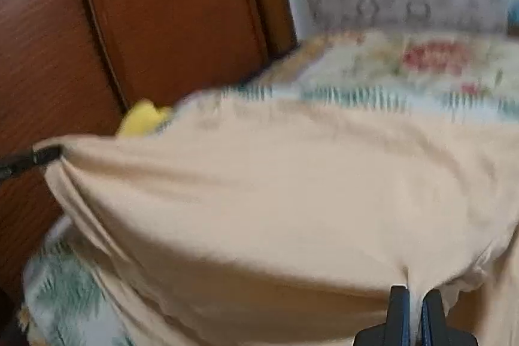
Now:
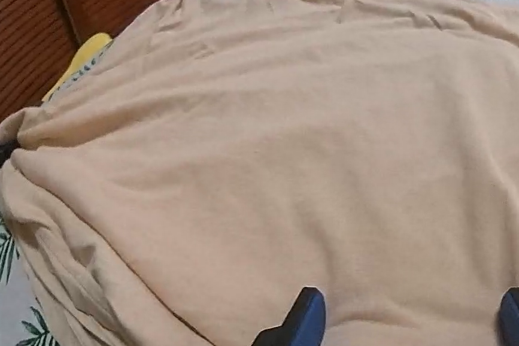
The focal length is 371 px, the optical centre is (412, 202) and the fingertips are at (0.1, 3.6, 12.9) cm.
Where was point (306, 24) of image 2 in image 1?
[310, 142]
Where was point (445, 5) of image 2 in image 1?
[410, 124]
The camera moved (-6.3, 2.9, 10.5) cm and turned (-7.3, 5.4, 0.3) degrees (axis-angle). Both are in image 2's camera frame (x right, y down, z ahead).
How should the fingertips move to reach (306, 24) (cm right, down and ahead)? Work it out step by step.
Match in image 1: (310, 142)
Lens distortion: too large to triangulate
Depth by eye ~ 26.8 cm
Right of the camera ~ -8.6 cm
Down from the camera ~ -14.5 cm
Offset = (right, down, depth) - fingertips = (-8.6, -14.5, 26.8) - (0.1, 3.6, 12.9) = (-8.7, -18.1, 13.9) cm
Between the fingers? no
